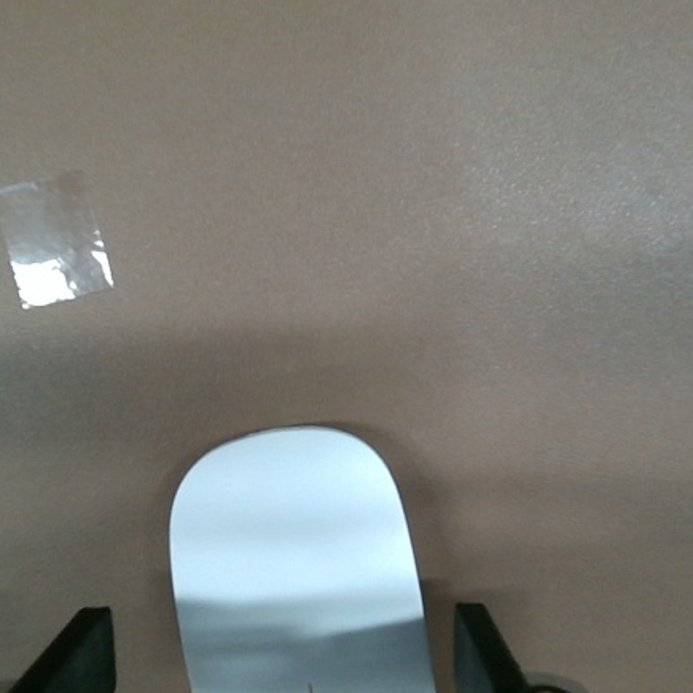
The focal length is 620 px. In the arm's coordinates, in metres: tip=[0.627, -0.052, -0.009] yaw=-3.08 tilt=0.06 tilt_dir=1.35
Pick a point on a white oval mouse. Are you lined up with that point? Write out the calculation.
White oval mouse: pixel (297, 588)
Spot straight below the gripper: (286, 621)
Gap right in the image ~ 0.004 m
Gap up in the image ~ 0.016 m
Image right, in the arm's axes = (cos(yaw), sin(yaw)) = (cos(-3.08), sin(-3.08)) = (-0.998, -0.062)
Image up, in the arm's axes = (-sin(yaw), cos(yaw)) = (0.062, -0.998)
Move = gap right * image right + gap up * image up = 0.004 * (-0.998, -0.062) + 0.016 * (0.062, -0.998) = (-0.003, -0.016) m
New position = tip + move = (0.627, -0.052) + (-0.003, -0.016) = (0.624, -0.068) m
Distance to move = sqrt((-0.003)**2 + (-0.016)**2) = 0.016 m
Lined up (within 0.02 m)? 0.016 < 0.02, so yes
